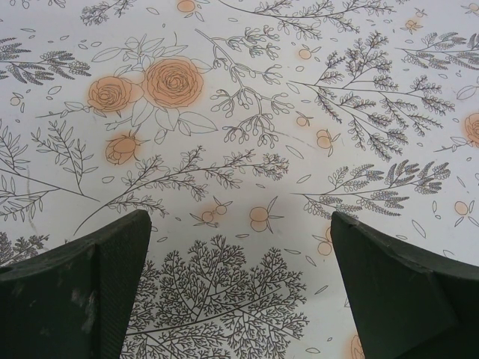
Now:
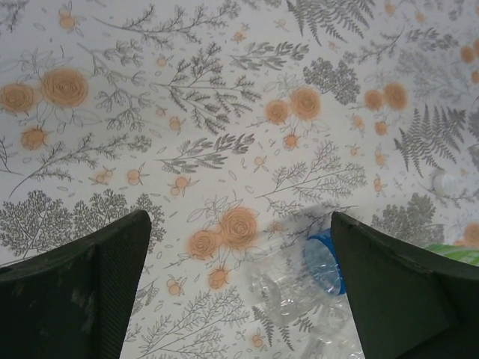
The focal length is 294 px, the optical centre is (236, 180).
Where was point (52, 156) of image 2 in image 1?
[143, 176]
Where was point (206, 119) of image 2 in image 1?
[371, 135]
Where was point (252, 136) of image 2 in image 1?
[446, 166]
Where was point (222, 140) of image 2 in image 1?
[399, 170]
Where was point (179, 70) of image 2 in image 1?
[329, 66]
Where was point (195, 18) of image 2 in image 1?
[350, 2]
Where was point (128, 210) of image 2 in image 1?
[247, 275]
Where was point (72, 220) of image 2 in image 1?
[159, 282]
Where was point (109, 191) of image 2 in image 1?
[220, 238]
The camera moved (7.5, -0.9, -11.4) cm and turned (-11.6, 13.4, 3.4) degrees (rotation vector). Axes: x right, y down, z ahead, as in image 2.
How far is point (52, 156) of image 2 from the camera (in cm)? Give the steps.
Match in image 1: (143, 176)
Lens distortion: small
Corrected for the turn = (143, 176) rotated by (11.6, -13.4, -3.4) degrees = (54, 120)
Parallax in y = 120 - 156 = -36 px
Pixels from centre = 120 - 180 = -60 px
Depth = (focal length * move down - pixels from centre * move ahead) / parallax = (294 * (-0.9) - (-60) * (-11.4)) / (-36) = (-264.6 - 684) / (-36) = -948.6 / (-36) = 26.4 cm
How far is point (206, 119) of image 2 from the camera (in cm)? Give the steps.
Match in image 1: (371, 135)
Lens distortion: small
Corrected for the turn = (371, 135) rotated by (11.6, -13.4, -3.4) degrees = (295, 71)
Parallax in x = 295 - 206 = 89 px
Pixels from centre = 295 - 236 = 59 px
Depth = (focal length * move right - pixels from centre * move ahead) / parallax = (294 * 7.5 - 59 * (-11.4)) / 89 = (2205 - (-672.6)) / 89 = 2877.6 / 89 = 32.3 cm
